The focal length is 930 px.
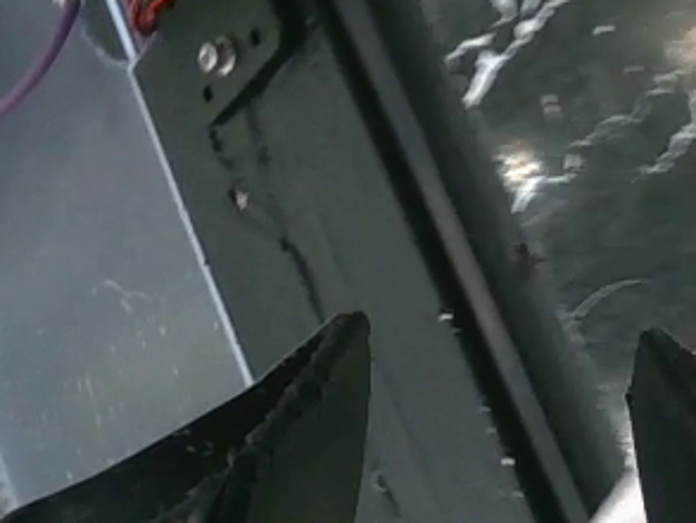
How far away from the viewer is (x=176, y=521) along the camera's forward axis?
7.6 centimetres

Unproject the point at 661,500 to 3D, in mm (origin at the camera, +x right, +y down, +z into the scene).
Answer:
(39, 30, 114)

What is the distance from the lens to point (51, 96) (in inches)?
19.27

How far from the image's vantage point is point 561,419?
0.912 ft

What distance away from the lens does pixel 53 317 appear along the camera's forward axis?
54.4 cm

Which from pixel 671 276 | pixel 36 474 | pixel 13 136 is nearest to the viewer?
pixel 671 276

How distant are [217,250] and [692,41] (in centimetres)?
22.8

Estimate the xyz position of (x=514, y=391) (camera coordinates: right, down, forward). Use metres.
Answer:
(0.052, 0.040, 0.288)

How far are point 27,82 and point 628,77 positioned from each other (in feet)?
1.015

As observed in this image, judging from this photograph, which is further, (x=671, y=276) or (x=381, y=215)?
(x=381, y=215)

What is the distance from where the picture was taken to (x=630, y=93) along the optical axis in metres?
0.226

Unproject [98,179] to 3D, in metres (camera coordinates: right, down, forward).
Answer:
(-0.116, -0.040, 0.464)

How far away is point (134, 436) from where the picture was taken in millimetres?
491

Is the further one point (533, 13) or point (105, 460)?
point (105, 460)

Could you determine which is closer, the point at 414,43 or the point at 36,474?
the point at 414,43

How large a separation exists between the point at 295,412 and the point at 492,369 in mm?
192

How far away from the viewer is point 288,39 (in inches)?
12.67

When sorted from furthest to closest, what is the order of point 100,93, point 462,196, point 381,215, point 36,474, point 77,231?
1. point 36,474
2. point 77,231
3. point 100,93
4. point 381,215
5. point 462,196

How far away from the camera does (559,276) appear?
0.841ft

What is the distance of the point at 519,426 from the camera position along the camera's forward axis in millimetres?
287

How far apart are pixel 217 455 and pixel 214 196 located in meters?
0.294

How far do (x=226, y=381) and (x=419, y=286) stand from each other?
0.437 feet

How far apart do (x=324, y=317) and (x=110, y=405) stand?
206 mm
